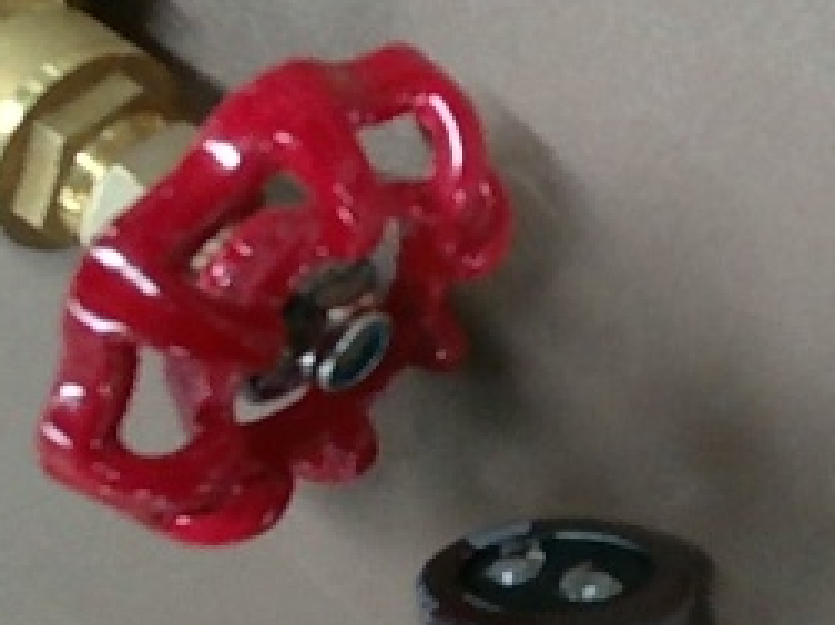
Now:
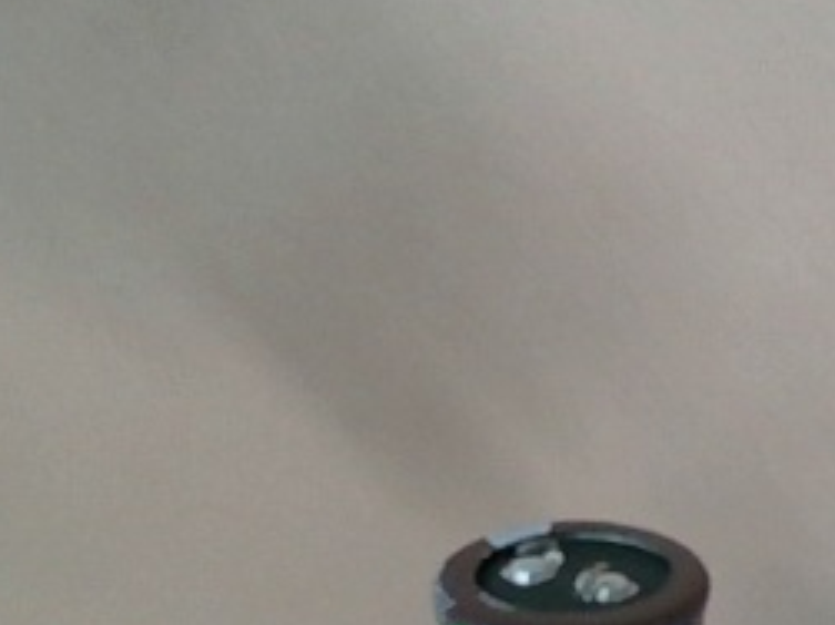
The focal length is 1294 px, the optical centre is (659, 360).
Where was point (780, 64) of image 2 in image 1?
out of view
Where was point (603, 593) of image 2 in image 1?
moved
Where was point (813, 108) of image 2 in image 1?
out of view
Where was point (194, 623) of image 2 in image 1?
out of view
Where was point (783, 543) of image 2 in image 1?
out of view
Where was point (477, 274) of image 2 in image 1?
out of view
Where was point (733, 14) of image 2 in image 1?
out of view
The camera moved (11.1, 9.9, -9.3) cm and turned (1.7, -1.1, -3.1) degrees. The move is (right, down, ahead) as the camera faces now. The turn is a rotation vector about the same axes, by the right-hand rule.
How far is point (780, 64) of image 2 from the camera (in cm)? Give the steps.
In image 1: out of view, so can't triangulate
Depth ≈ 22.9 cm
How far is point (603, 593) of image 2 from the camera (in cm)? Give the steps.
In image 1: it moved, so can't triangulate
Depth ≈ 13.6 cm
